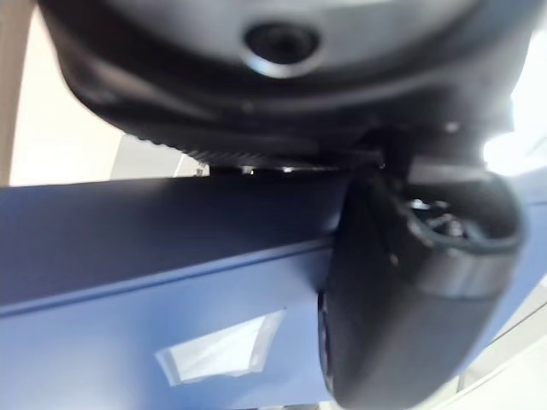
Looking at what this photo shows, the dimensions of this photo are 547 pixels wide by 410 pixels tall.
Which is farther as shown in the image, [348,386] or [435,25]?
[348,386]

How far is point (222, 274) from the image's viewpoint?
0.07 metres

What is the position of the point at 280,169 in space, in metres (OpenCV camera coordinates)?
(-0.001, -0.017, 0.089)

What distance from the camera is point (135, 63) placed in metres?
0.04

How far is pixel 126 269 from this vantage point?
0.211 ft

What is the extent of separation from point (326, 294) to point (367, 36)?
6.4 cm

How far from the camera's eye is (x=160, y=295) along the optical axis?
0.219 ft

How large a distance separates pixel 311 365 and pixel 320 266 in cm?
7.9

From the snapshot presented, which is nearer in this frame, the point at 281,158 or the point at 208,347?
the point at 281,158

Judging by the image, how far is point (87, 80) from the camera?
4.8cm

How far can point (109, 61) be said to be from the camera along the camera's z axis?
4.5 centimetres

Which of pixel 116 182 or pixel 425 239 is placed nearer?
pixel 425 239

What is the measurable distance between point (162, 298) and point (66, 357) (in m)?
0.04

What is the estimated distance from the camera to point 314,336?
0.359 feet

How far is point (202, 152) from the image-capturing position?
2.48 inches

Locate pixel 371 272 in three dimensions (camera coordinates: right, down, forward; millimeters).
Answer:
(18, 11, 54)

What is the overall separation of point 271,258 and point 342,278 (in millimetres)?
20

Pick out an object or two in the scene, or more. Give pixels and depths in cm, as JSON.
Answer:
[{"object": "cover", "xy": [171, 226], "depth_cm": 7.3}]
